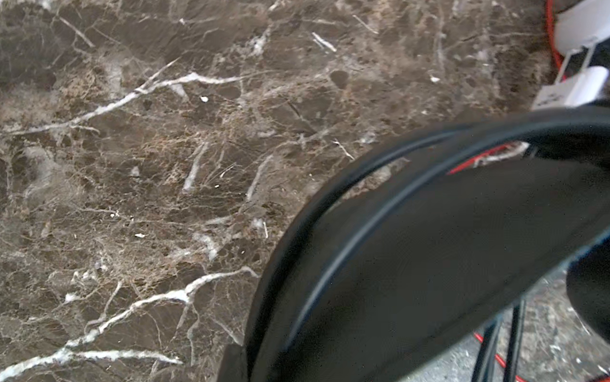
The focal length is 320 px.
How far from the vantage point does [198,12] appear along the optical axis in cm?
27.7

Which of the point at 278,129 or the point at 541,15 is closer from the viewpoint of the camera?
the point at 278,129

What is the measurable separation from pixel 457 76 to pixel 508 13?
7.9cm

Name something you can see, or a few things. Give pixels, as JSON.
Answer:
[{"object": "headband", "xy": [420, 250]}]

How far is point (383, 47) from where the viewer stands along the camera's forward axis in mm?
303

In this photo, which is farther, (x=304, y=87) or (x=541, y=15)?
(x=541, y=15)

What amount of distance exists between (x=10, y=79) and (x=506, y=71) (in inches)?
17.41

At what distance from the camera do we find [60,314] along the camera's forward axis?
0.229 m

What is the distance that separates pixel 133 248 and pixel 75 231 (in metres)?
0.049

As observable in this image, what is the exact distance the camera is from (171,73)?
0.266m

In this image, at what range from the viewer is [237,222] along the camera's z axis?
0.262 metres

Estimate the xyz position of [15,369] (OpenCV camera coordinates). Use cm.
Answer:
(-22.3, 12.9, 21.9)

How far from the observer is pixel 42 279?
9.04 inches

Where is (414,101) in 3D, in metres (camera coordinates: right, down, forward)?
(0.094, -0.074, 0.302)

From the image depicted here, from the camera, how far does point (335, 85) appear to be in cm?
29.1

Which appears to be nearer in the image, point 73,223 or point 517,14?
point 73,223

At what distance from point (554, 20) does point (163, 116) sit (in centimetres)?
36.9

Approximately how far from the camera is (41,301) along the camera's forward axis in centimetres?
22.8
